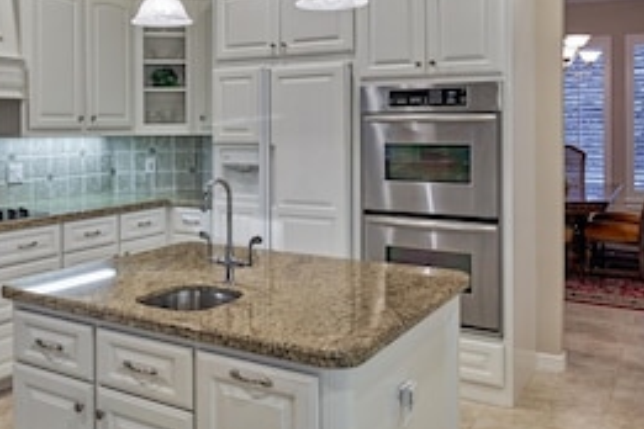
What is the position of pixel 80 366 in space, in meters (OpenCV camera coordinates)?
(-0.73, 0.45, 2.16)

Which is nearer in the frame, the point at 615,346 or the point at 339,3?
the point at 339,3

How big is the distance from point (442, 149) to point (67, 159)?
2462mm

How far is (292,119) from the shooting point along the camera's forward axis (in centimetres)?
408

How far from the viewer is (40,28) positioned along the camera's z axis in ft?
12.8

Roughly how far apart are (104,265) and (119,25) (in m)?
2.44

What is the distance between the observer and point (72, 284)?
2295 millimetres

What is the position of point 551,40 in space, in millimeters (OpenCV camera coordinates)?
(1246, -986, 4148)

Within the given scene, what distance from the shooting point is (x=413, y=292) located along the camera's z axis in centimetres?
234

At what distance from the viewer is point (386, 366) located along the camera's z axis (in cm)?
207

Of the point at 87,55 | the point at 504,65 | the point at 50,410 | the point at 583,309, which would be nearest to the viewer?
the point at 50,410

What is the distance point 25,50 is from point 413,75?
7.04 ft

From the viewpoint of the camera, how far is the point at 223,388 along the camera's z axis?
76.3 inches

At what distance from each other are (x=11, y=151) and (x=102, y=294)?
97.0 inches

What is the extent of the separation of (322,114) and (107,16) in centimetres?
158

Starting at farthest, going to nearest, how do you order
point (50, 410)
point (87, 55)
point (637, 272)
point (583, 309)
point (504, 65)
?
point (637, 272), point (583, 309), point (87, 55), point (504, 65), point (50, 410)

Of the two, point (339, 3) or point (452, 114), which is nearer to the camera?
point (339, 3)

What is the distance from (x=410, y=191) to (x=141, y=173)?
2.23 metres

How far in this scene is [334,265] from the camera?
2.72 meters

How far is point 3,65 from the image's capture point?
12.0ft

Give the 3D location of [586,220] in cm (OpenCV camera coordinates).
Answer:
(220, 1, 663)

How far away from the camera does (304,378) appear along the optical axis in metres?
1.83
